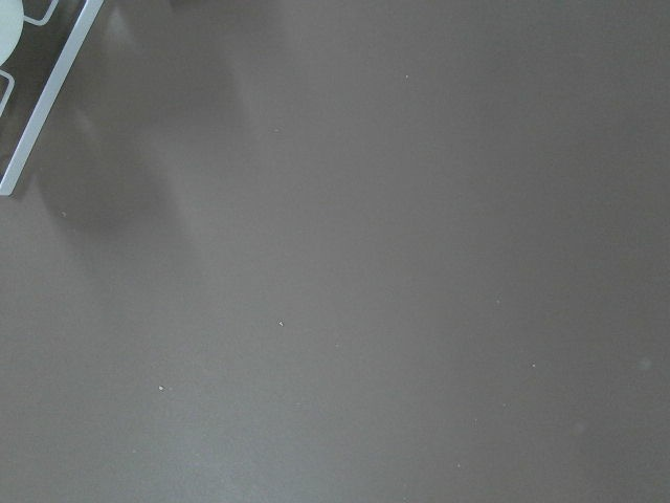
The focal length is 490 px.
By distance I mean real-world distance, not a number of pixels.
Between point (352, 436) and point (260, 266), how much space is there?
0.479ft

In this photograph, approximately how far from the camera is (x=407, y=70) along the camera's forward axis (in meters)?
0.339

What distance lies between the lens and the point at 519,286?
34.7 centimetres

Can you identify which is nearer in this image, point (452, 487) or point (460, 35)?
point (460, 35)

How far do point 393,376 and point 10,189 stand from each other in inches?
12.69

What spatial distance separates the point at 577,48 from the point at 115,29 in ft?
1.066

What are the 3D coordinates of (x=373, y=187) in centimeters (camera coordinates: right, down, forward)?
(2.7, -4.8, 34.9)

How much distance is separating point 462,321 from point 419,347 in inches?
1.44

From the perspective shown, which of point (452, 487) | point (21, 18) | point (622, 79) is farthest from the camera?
point (452, 487)

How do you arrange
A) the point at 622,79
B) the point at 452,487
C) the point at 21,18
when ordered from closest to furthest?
the point at 21,18 < the point at 622,79 < the point at 452,487

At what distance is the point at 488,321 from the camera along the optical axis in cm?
35.2

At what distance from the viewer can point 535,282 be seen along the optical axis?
34.6 cm

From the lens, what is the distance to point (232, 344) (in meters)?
0.370

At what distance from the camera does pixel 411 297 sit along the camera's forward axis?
1.164 feet

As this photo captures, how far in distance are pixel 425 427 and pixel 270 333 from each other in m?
0.135

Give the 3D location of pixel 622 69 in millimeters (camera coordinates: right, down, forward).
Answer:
(193, -124, 327)

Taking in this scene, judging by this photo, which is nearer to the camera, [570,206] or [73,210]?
[570,206]

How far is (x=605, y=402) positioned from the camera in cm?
35.0

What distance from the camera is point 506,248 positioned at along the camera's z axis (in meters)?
0.345

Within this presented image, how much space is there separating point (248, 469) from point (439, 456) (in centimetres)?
14.7

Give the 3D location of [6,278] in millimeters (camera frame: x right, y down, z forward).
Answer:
(-257, 19, 380)

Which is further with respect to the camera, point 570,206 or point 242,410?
point 242,410

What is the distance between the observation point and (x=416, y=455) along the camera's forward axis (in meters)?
0.366
